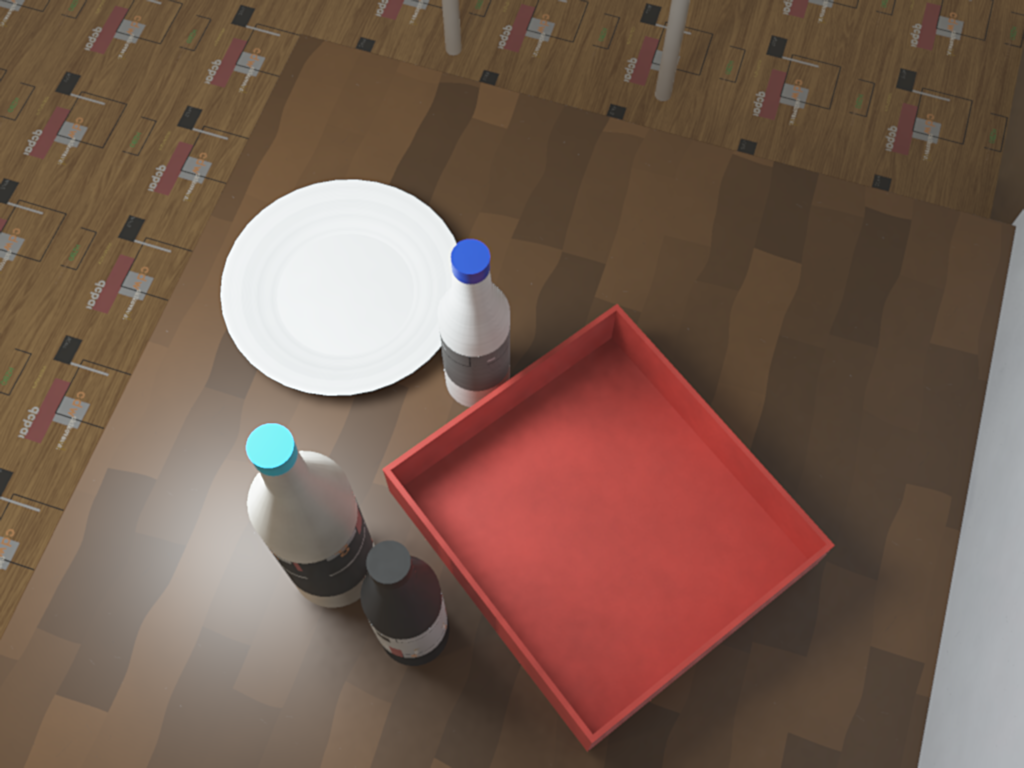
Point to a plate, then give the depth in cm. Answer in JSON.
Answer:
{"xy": [338, 287], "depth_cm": 113.3}

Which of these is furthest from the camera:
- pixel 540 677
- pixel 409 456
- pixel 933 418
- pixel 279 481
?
pixel 933 418

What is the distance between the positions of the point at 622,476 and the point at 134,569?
438mm

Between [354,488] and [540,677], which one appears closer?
[540,677]

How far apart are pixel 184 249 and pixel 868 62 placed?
1.227 meters

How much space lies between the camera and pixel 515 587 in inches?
40.09

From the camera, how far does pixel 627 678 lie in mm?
988

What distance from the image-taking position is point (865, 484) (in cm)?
105.9

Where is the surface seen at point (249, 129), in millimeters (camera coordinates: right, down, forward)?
(-451, -437, 2018)

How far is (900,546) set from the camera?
103.6 centimetres

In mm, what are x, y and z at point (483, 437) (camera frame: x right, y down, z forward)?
(-26, 49, 1073)

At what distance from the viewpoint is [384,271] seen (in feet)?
3.739

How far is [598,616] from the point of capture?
1.008m

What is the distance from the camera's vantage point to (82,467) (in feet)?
5.827

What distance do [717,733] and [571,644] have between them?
14.0cm

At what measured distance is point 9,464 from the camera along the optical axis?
177.8 centimetres

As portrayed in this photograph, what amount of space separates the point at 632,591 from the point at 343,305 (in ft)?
1.259

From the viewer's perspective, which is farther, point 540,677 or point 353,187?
point 353,187
